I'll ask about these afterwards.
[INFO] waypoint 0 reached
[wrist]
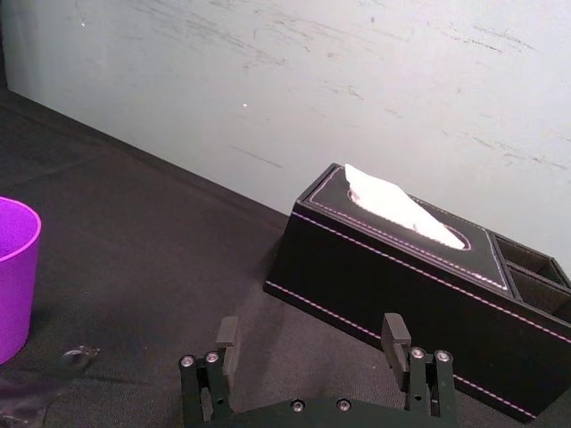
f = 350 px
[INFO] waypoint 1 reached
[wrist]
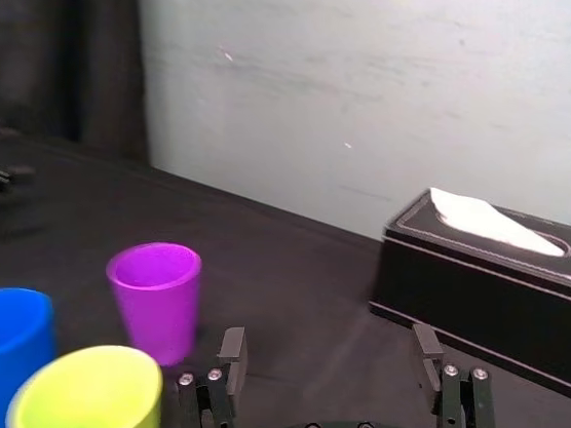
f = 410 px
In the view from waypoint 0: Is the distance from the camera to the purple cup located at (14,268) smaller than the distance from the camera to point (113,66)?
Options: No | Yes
Yes
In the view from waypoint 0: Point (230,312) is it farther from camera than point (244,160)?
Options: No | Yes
No
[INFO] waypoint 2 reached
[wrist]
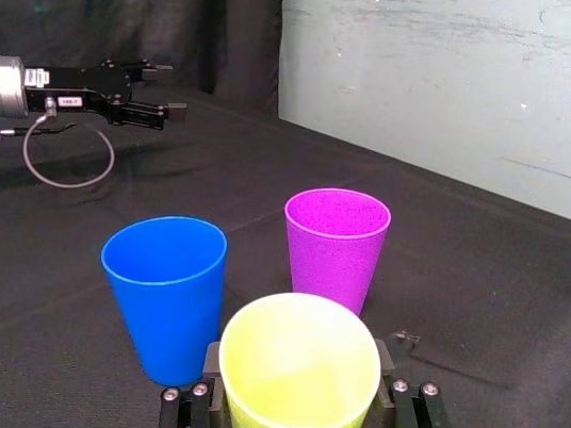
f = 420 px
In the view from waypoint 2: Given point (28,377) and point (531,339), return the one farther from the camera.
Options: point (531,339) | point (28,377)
point (531,339)
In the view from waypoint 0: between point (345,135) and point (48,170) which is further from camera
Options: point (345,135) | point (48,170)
point (345,135)
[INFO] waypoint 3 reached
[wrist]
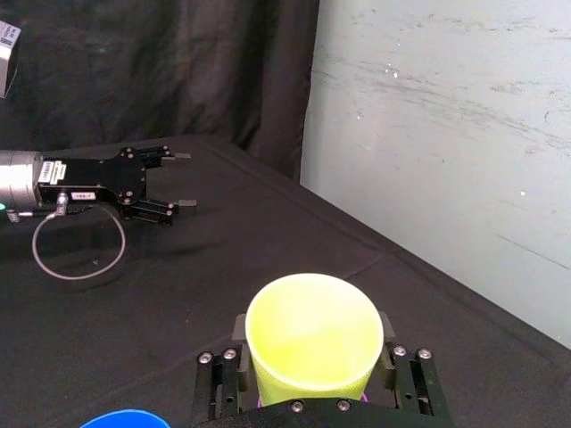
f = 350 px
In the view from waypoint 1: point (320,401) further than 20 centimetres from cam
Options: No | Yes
Yes
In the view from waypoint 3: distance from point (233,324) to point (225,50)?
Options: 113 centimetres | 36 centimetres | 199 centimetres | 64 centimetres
64 centimetres
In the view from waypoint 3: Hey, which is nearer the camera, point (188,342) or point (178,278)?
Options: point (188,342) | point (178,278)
point (188,342)
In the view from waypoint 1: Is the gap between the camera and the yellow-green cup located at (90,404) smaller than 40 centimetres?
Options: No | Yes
Yes
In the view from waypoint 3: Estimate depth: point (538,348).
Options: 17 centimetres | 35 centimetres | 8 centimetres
35 centimetres
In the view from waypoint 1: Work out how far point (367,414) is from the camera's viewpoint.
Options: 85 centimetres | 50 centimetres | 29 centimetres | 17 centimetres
29 centimetres
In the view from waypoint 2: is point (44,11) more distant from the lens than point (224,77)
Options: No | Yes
No
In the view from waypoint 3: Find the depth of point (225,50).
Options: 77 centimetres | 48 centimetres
77 centimetres
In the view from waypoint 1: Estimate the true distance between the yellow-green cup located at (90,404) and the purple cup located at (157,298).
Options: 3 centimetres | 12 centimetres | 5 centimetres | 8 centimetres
8 centimetres
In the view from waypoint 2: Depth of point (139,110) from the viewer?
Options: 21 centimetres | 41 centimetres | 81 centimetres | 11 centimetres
41 centimetres
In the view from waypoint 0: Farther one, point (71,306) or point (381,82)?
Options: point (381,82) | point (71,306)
point (381,82)
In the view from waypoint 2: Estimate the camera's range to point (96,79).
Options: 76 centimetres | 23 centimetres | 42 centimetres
42 centimetres
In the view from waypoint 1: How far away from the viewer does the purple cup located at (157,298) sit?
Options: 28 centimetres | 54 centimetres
28 centimetres
